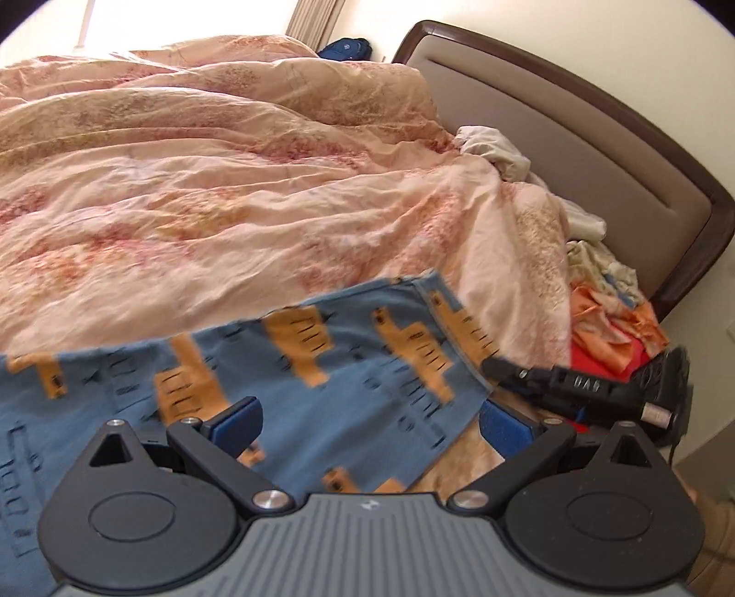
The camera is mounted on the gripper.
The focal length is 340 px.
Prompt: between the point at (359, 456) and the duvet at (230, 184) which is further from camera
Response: The duvet at (230, 184) is further.

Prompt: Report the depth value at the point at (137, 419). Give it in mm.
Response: Around 161 mm.

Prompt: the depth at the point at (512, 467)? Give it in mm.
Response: Maybe 68 mm.

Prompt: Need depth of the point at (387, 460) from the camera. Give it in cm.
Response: That's 21.1 cm.

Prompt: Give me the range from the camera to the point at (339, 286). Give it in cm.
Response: Around 29.9 cm.

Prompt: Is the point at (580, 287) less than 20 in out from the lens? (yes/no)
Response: No

